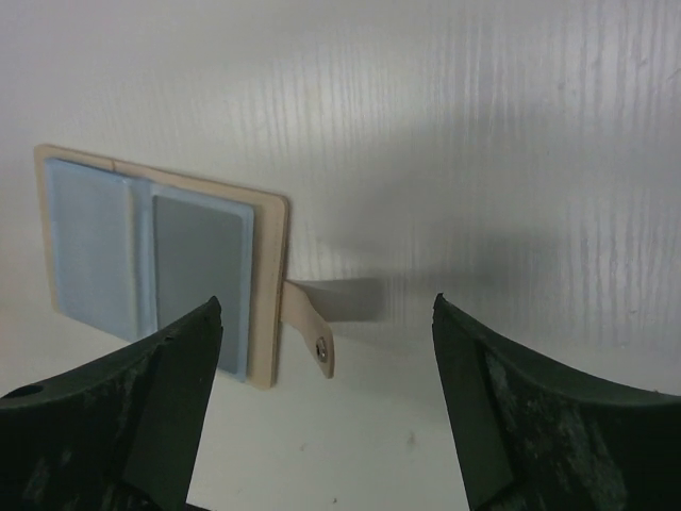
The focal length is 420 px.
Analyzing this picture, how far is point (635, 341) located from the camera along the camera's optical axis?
0.153m

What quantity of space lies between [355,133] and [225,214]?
0.074 m

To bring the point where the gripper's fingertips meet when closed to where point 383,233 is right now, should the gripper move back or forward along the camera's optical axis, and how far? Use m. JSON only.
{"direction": "forward", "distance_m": 0.026}

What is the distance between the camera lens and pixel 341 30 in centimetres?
15.9

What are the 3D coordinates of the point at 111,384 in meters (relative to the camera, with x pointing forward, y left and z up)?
(0.081, 0.045, -0.025)

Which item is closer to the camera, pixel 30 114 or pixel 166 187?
pixel 166 187

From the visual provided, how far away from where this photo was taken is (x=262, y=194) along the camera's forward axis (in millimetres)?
189

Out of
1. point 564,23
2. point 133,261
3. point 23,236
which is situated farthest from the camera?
point 23,236

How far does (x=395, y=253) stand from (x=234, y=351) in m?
0.105

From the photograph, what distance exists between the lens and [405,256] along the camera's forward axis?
17.5cm

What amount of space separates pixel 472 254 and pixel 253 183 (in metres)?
0.101

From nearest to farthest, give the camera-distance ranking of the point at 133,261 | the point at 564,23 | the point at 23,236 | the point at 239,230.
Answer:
the point at 564,23 < the point at 239,230 < the point at 133,261 < the point at 23,236

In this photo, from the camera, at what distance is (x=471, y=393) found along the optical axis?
4.24 inches

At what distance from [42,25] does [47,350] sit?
0.663 feet

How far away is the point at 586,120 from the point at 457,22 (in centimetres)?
5.6

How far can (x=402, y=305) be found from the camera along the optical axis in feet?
0.594

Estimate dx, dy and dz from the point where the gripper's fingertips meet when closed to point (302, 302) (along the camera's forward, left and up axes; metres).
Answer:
(0.050, 0.013, -0.002)

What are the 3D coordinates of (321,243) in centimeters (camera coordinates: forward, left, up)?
(18.7, 1.0, 0.6)

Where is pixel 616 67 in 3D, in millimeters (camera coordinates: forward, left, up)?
(132, -88, 61)

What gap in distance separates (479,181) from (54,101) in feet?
0.723

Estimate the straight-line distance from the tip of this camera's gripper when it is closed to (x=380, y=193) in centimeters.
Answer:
5.5

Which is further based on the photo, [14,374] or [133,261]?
[14,374]

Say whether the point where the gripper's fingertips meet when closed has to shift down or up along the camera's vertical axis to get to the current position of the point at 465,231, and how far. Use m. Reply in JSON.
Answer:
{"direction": "up", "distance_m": 0.030}

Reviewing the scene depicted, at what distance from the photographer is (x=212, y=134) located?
19.1cm

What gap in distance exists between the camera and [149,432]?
0.312ft

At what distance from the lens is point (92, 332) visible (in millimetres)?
260

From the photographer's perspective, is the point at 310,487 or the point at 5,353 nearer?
the point at 310,487
